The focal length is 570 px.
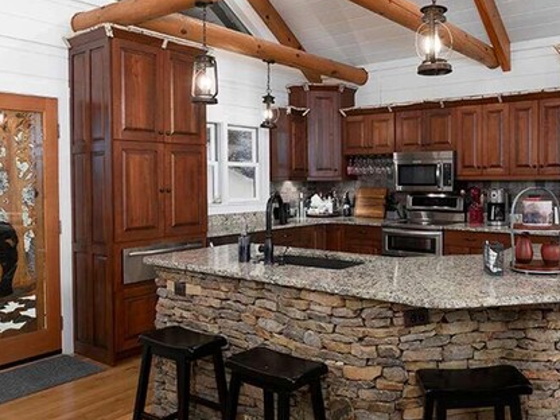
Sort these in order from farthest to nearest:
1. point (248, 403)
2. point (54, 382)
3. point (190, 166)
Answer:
1. point (190, 166)
2. point (54, 382)
3. point (248, 403)

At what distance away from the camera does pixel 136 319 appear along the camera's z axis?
15.6 ft

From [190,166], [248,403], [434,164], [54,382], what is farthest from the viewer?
[434,164]

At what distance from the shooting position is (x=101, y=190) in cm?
466

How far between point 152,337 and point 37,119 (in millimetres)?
2579

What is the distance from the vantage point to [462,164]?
6122mm

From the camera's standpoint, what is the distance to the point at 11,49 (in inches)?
182

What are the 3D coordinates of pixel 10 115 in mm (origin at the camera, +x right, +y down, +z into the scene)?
(-2121, -744, 4642)

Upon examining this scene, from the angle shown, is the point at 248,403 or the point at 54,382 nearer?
the point at 248,403

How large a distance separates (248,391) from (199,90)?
1.84 meters

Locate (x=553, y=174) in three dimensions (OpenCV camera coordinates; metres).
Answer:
(2.72, -0.35, 5.46)

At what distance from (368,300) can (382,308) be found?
0.08m

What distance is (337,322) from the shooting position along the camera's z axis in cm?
268

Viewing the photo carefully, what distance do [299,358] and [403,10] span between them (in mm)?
3206

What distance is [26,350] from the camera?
4.72 m

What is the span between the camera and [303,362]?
2577 mm

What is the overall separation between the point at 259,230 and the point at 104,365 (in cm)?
230

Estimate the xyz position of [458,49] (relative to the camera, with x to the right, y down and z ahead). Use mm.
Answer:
(1685, -1516, 5281)

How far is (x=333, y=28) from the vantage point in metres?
6.68

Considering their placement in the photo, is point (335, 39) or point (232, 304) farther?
point (335, 39)

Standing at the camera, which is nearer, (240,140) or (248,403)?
(248,403)

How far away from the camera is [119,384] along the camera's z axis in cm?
419

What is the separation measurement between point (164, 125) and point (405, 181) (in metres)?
2.93
